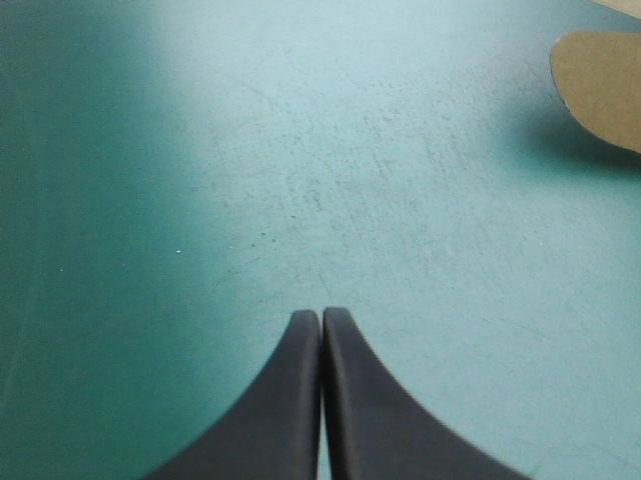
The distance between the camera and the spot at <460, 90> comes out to 20 inches.
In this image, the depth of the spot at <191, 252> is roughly 15 inches.
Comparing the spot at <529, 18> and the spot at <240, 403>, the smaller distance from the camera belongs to the spot at <240, 403>.
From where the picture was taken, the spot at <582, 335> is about 14 inches away.
